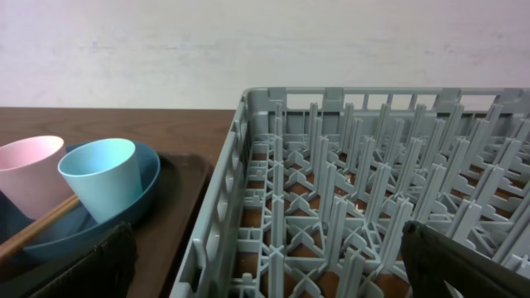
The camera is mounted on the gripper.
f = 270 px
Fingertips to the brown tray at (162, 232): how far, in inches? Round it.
That's about 10 inches.
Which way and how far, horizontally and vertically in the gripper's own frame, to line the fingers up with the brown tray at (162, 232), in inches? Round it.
It's 5 inches to the left and 6 inches down in the gripper's frame.
